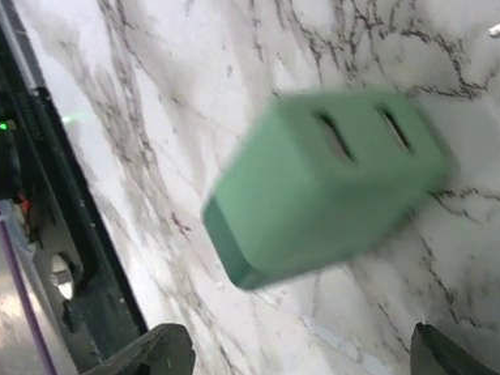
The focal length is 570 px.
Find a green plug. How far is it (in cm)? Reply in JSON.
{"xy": [323, 184], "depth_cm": 11.0}
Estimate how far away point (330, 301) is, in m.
0.180
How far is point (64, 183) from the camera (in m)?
0.330
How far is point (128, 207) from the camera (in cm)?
27.3
